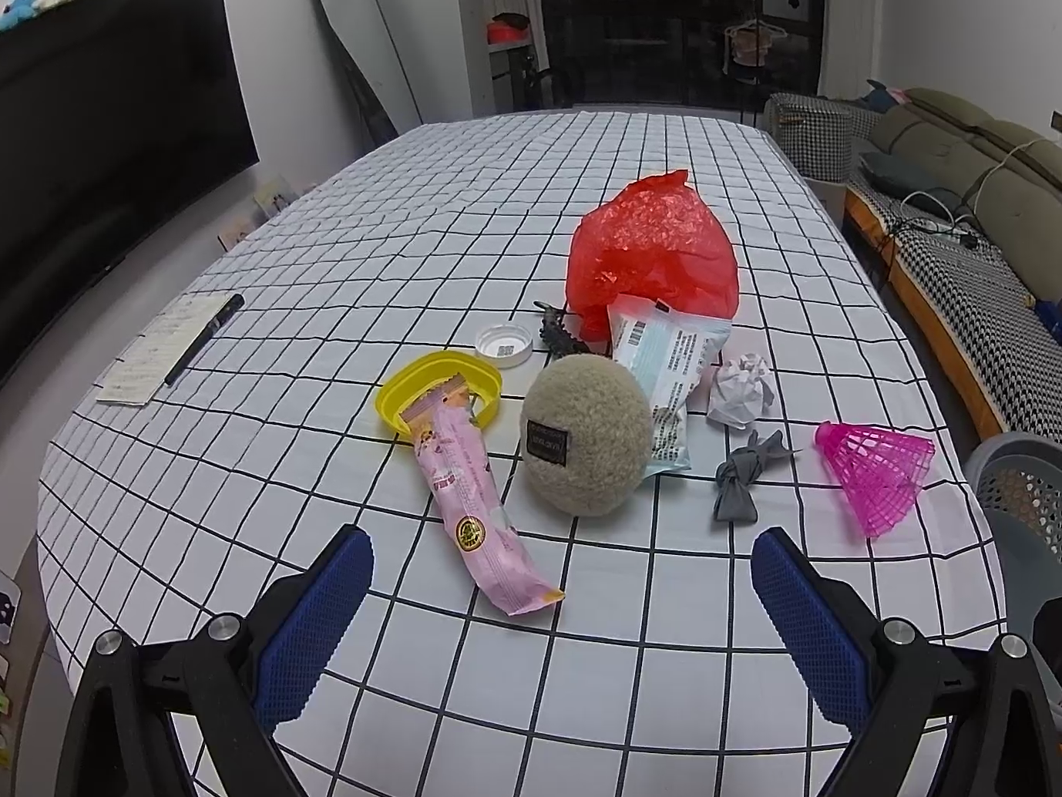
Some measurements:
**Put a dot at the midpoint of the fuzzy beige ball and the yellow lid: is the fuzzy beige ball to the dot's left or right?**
right

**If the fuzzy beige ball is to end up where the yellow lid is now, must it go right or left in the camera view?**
left

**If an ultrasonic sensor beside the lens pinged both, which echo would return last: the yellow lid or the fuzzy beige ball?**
the yellow lid

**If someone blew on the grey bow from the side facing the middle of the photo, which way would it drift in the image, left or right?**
right

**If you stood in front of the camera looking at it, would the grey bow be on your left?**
yes

